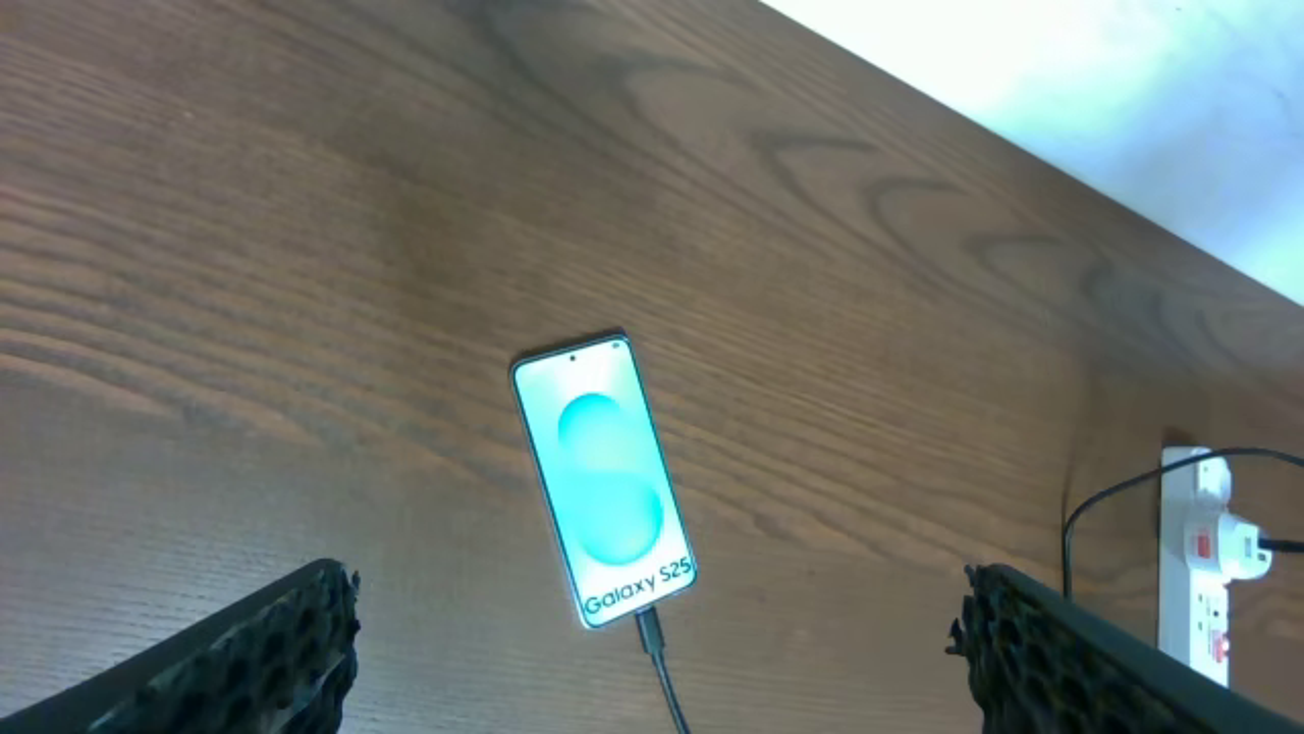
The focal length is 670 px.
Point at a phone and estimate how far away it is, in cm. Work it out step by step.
Position in the image: (591, 429)
Endpoints: (565, 346), (642, 606)
Span in the image = sqrt((642 - 565)**2 + (606 - 346)**2) = 271 px
True span ~ 14.7 cm
Depth = focal length * true span / span in the image = 670 * 14.7 / 271 = 36.3 cm
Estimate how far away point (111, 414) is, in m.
0.279
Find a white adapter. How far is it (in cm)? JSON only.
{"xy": [1211, 553], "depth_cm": 51.8}
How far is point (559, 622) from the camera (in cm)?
34.7
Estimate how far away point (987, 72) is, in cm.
47.9
